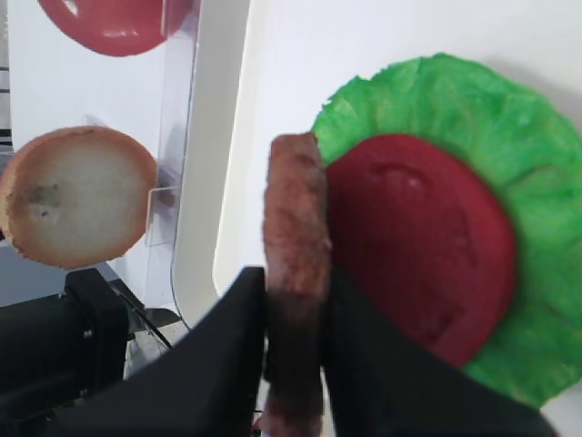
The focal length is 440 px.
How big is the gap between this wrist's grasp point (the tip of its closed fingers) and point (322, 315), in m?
0.023

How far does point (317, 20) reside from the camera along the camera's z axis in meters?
0.201

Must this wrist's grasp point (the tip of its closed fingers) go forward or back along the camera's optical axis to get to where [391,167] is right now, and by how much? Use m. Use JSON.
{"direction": "forward", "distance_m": 0.025}

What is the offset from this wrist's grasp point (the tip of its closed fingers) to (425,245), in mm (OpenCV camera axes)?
(42, -12, 18)

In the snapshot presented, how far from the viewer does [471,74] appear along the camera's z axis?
0.436 ft

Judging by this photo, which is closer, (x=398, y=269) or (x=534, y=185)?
(x=534, y=185)

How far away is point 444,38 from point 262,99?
0.344 ft

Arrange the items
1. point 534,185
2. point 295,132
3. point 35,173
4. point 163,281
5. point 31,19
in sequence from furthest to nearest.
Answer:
point 31,19, point 163,281, point 35,173, point 295,132, point 534,185

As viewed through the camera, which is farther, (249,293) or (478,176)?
(478,176)

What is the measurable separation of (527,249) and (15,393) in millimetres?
456

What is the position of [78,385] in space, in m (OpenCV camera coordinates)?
(-0.217, 0.183, 0.451)

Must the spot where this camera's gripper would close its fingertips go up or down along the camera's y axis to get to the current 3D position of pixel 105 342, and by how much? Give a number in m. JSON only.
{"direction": "down", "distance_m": 0.113}

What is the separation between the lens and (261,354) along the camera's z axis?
0.351 ft

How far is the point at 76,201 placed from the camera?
28.0cm

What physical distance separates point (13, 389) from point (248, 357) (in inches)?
16.88

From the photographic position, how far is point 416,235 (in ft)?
0.467

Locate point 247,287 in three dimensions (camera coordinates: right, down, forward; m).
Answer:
(-0.011, 0.019, 0.103)

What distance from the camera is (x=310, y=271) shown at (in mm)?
96

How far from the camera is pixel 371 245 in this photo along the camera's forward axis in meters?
0.156

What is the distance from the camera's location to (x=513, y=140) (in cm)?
12.6

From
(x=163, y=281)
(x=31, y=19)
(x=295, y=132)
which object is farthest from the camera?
(x=31, y=19)

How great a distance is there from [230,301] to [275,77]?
6.16 inches

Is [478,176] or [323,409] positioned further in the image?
[478,176]

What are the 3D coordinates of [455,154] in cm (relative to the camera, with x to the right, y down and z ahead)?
(5.0, -1.6, 13.9)

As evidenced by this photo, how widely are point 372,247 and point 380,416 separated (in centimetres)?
10.2

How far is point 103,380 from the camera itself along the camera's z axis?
1.506 ft

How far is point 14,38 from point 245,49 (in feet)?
1.566
